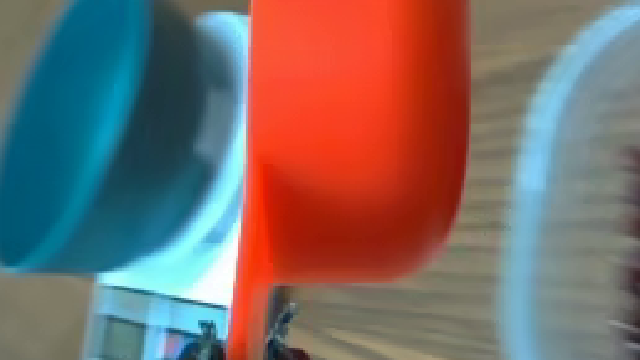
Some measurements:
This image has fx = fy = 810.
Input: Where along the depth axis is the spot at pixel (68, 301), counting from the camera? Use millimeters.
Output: 567 mm.
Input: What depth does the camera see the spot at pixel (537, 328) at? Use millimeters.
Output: 199 mm.
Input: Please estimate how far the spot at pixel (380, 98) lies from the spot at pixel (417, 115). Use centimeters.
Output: 0.5 cm.
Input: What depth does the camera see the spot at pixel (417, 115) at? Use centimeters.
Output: 10.3 cm.
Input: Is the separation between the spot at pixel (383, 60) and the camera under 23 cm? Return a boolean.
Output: True
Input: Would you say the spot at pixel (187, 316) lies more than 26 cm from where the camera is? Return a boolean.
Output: True
